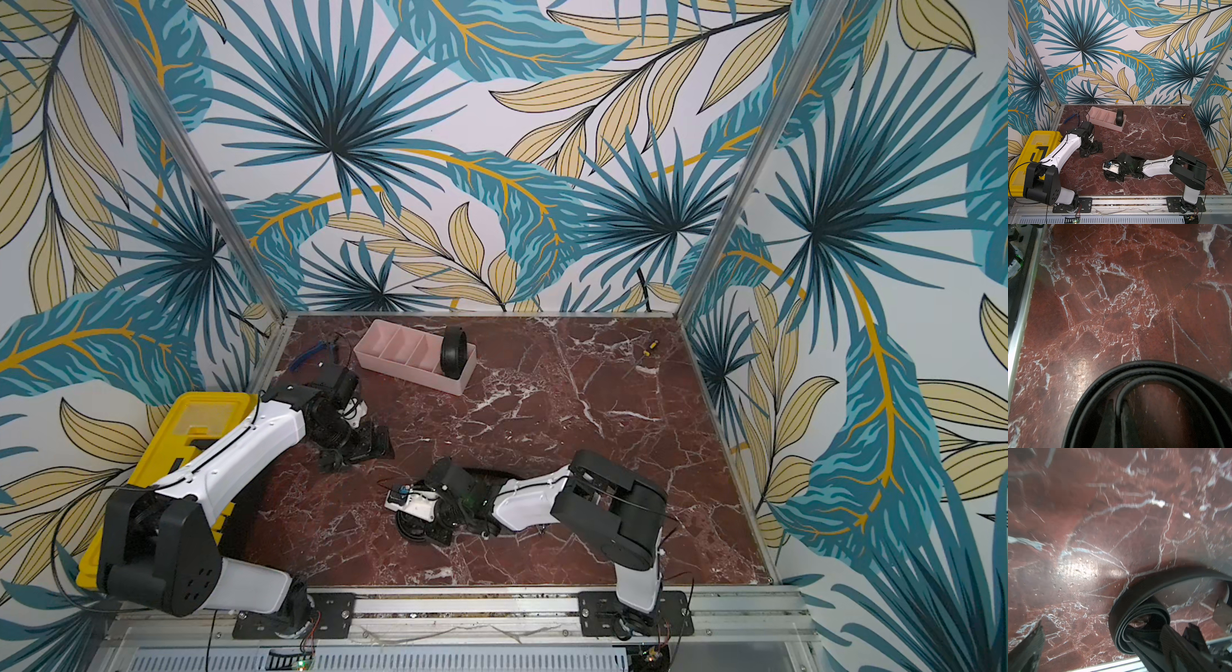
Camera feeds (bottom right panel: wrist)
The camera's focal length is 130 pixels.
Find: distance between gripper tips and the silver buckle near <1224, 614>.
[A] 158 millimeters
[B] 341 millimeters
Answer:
B
